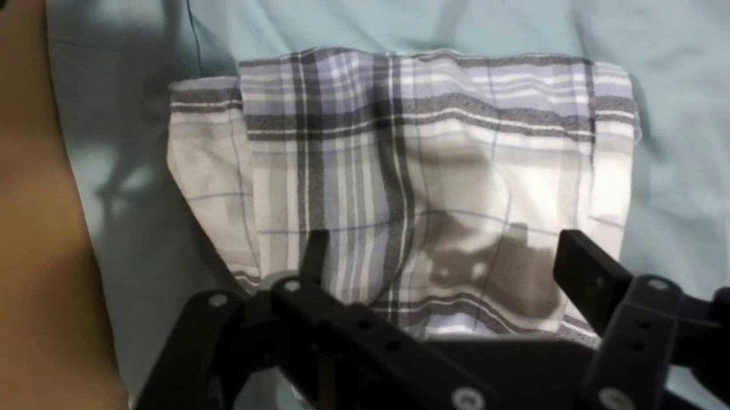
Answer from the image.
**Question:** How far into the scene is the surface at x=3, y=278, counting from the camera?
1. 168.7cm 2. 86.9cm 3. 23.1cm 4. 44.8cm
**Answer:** 3

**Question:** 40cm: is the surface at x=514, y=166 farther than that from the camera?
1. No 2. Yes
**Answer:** 1

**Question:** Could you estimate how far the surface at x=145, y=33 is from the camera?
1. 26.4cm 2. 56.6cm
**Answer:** 1

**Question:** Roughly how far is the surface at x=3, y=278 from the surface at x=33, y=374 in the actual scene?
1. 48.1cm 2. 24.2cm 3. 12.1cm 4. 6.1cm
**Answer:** 4

